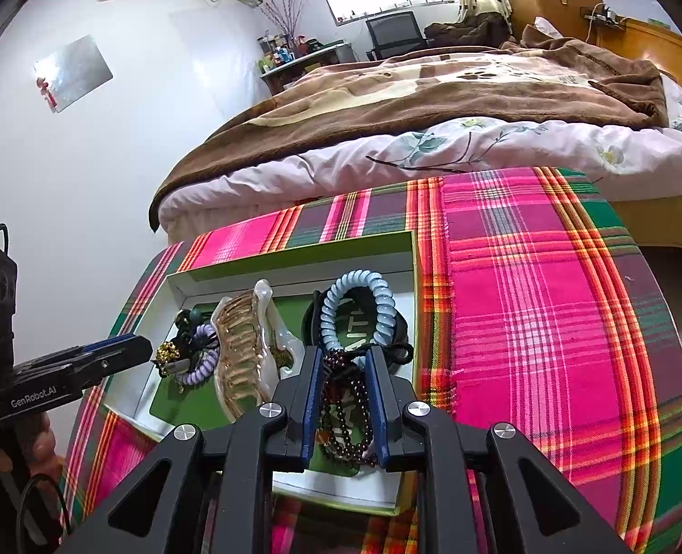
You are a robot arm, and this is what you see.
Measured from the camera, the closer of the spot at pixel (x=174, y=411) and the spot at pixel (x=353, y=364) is the spot at pixel (x=353, y=364).
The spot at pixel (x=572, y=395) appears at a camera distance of 96 mm.
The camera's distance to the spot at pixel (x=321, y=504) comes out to 81 mm.
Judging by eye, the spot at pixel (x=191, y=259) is 327 mm from the camera.
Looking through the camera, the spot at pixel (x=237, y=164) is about 621 mm away.
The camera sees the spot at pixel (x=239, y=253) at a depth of 287 mm.
